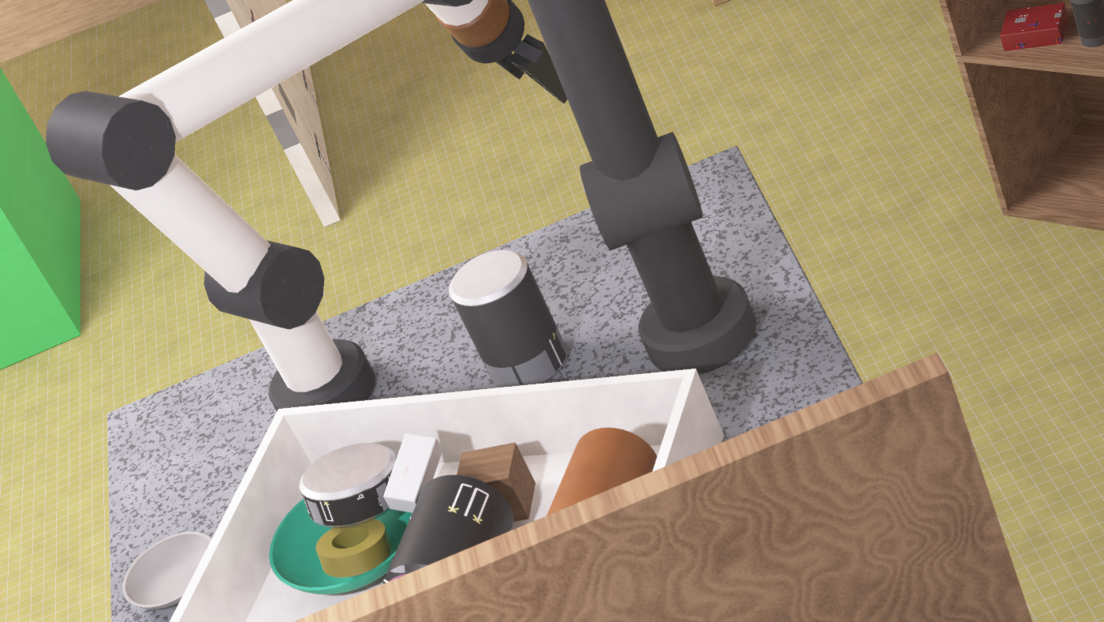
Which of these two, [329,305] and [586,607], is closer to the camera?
[586,607]

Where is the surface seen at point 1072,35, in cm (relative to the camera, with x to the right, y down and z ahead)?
(75.6, -39.9, 316.3)

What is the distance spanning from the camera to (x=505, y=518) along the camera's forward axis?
69.23 inches

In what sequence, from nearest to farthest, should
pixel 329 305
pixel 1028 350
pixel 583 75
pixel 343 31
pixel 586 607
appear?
pixel 586 607 < pixel 583 75 < pixel 343 31 < pixel 1028 350 < pixel 329 305

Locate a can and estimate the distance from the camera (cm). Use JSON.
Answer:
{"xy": [508, 319], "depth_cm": 190.3}

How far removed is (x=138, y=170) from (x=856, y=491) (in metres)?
0.77

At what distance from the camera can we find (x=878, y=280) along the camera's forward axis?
339.2 cm

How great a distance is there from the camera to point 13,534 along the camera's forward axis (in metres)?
3.71

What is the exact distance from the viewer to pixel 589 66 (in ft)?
5.73

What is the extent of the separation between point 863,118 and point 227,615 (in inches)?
85.85

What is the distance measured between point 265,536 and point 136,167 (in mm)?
337

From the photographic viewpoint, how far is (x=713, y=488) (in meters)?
1.26

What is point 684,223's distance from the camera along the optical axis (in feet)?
5.96

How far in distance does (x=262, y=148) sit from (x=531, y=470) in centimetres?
270.2

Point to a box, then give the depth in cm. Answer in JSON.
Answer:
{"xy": [412, 471], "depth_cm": 179.6}

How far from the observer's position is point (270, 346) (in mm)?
1988

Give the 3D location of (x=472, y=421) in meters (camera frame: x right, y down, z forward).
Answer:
(-0.068, 0.094, 1.865)

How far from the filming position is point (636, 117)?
5.821ft

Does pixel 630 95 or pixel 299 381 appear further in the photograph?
pixel 299 381
